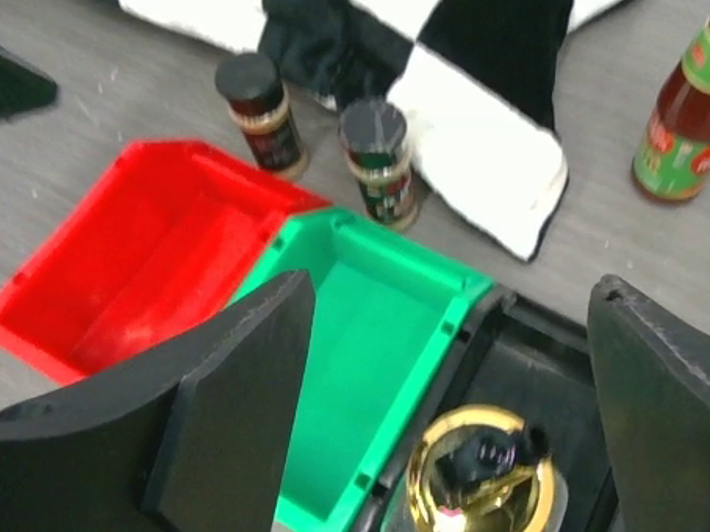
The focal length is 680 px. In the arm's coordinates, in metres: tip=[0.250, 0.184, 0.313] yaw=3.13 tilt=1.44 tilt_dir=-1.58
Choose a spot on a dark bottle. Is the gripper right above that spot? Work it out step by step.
Dark bottle: pixel (707, 86)
Going straight down, the gripper lands at: (458, 503)
Gap right in the image ~ 0.143 m
Gap up in the image ~ 0.198 m
Image right, in the arm's axes = (cos(yaw), sin(yaw)) = (cos(3.13), sin(3.13)) = (-1.000, 0.012)
Image up, in the arm's axes = (-sin(yaw), cos(yaw)) = (-0.012, -1.000)
Move = gap right * image right + gap up * image up = 0.143 * (-1.000, 0.012) + 0.198 * (-0.012, -1.000) = (-0.145, -0.196) m
Goal = tip + move = (0.250, 0.184) + (-0.145, -0.196) = (0.105, -0.012) m
Distance to move = sqrt((-0.145)**2 + (-0.196)**2) = 0.244 m
Lined up (within 0.02 m)? 0.244 >= 0.02, so no
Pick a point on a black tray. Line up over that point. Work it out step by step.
Black tray: pixel (513, 368)
Going straight down, the gripper lands at: (458, 503)
Gap right in the image ~ 0.035 m
Gap up in the image ~ 0.079 m
Image right, in the arm's axes = (cos(yaw), sin(yaw)) = (cos(3.13), sin(3.13)) = (-1.000, 0.012)
Image up, in the arm's axes = (-sin(yaw), cos(yaw)) = (-0.012, -1.000)
Move = gap right * image right + gap up * image up = 0.035 * (-1.000, 0.012) + 0.079 * (-0.012, -1.000) = (-0.036, -0.079) m
Goal = tip + move = (0.250, 0.184) + (-0.036, -0.079) = (0.214, 0.105) m
Distance to move = sqrt((-0.036)**2 + (-0.079)**2) = 0.087 m
Lined up before moving (within 0.02 m)? 0.087 >= 0.02, so no
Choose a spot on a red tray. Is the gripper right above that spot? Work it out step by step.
Red tray: pixel (141, 266)
Going straight down, the gripper lands at: (458, 503)
Gap right in the image ~ -0.223 m
Gap up in the image ~ 0.151 m
Image right, in the arm's axes = (cos(yaw), sin(yaw)) = (cos(3.13), sin(3.13)) = (-1.000, 0.012)
Image up, in the arm's axes = (-sin(yaw), cos(yaw)) = (-0.012, -1.000)
Move = gap right * image right + gap up * image up = -0.223 * (-1.000, 0.012) + 0.151 * (-0.012, -1.000) = (0.221, -0.154) m
Goal = tip + move = (0.250, 0.184) + (0.221, -0.154) = (0.471, 0.030) m
Distance to move = sqrt(0.221**2 + (-0.154)**2) = 0.269 m
Lined up (within 0.02 m)? 0.269 >= 0.02, so no
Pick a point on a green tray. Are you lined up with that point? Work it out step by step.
Green tray: pixel (399, 294)
Going straight down, the gripper lands at: (458, 503)
Gap right in the image ~ -0.041 m
Gap up in the image ~ 0.130 m
Image right, in the arm's axes = (cos(yaw), sin(yaw)) = (cos(3.13), sin(3.13)) = (-1.000, 0.012)
Image up, in the arm's axes = (-sin(yaw), cos(yaw)) = (-0.012, -1.000)
Move = gap right * image right + gap up * image up = -0.041 * (-1.000, 0.012) + 0.130 * (-0.012, -1.000) = (0.039, -0.130) m
Goal = tip + move = (0.250, 0.184) + (0.039, -0.130) = (0.289, 0.054) m
Distance to move = sqrt(0.039**2 + (-0.130)**2) = 0.136 m
Lined up (within 0.02 m)? 0.136 >= 0.02, so no
